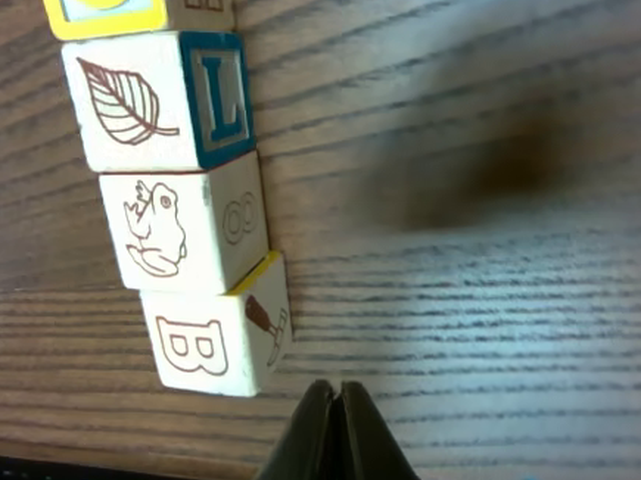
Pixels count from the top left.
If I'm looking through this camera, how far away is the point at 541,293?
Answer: roughly 12.3cm
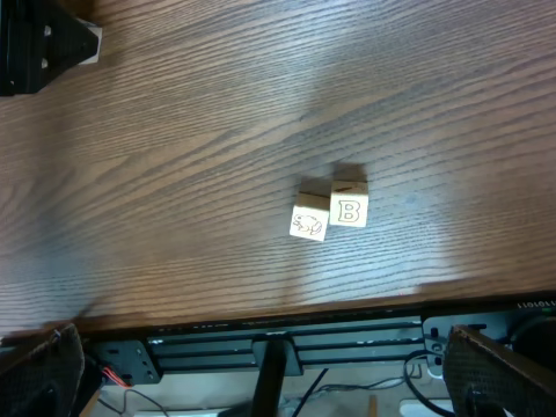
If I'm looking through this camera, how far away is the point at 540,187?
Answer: roughly 30.8cm
